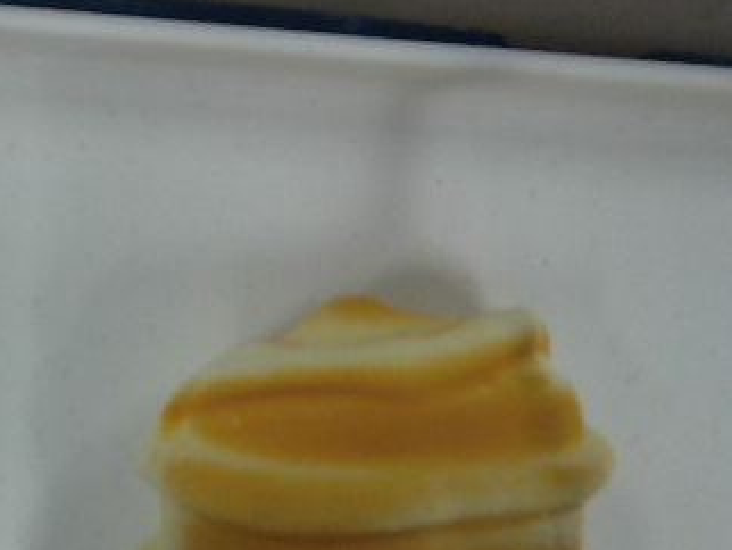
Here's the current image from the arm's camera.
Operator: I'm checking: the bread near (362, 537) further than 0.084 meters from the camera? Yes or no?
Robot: Yes
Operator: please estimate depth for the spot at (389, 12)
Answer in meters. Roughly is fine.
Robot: 0.16 meters
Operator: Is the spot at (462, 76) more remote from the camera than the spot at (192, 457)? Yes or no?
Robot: Yes
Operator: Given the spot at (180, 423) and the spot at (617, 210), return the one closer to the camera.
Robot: The spot at (180, 423)
